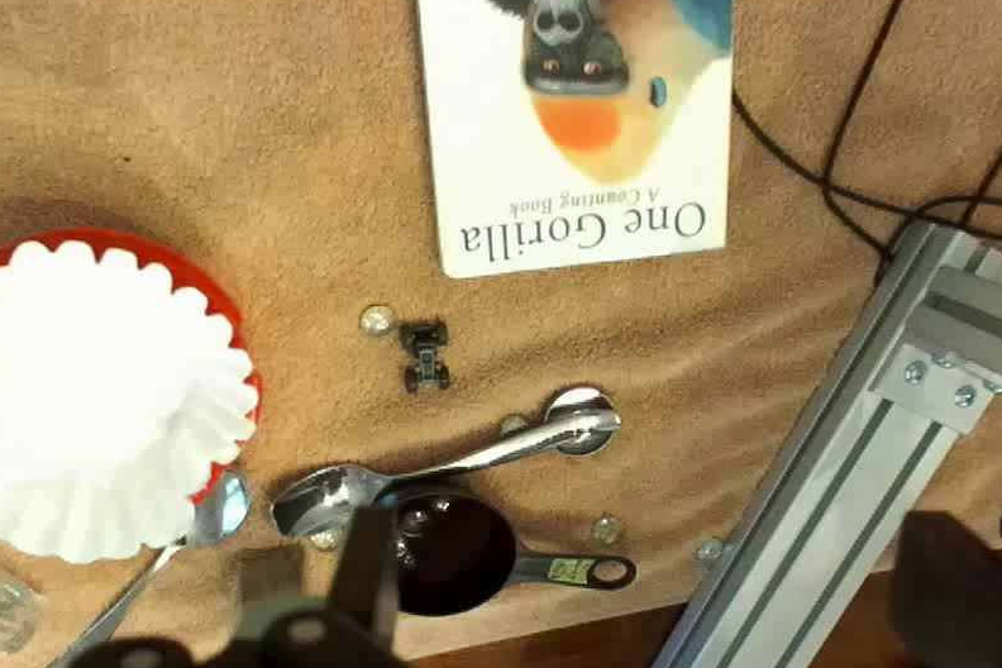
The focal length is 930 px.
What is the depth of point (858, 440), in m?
0.555
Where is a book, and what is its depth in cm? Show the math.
Pixel: (575, 67)
Edge pixels: (429, 130), (729, 130)
Size in pixels = 729 - 429 = 300 px
Real size ≈ 16.0 cm
Distance = focal length * real size / size in pixels = 930 * 16.0 / 300 = 49.6 cm
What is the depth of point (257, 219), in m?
0.476
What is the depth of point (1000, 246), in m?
0.564
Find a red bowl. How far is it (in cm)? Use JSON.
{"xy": [101, 238], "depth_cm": 43.3}
